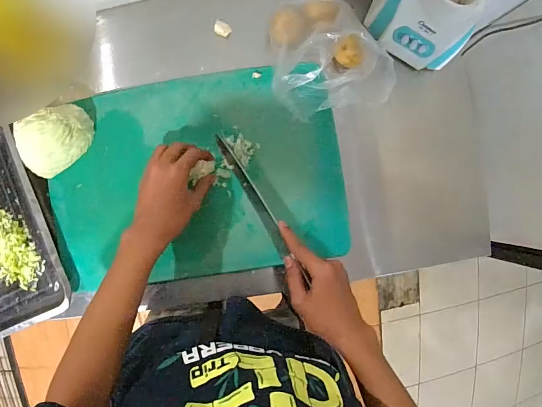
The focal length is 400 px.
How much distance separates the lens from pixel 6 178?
54.2cm

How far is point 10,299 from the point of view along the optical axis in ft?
1.774

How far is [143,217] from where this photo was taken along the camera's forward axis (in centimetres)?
47.6

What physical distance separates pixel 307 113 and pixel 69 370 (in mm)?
444

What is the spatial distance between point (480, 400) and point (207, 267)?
164.0 cm

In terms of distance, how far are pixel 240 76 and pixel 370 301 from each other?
1.075 metres

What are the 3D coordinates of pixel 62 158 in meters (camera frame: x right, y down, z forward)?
(-0.297, -0.072, 0.516)

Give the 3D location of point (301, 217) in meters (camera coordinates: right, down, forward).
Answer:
(0.045, 0.020, 0.582)

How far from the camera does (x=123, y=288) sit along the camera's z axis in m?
0.423

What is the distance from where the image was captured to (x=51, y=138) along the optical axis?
0.475 metres

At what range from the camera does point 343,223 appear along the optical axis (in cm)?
59.5

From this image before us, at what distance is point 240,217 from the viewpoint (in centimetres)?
58.1

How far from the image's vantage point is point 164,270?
0.572 meters

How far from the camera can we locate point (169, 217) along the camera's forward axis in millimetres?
478

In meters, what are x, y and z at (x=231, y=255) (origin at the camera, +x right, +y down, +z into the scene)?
(-0.057, 0.075, 0.576)

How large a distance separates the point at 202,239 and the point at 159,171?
13.7 centimetres
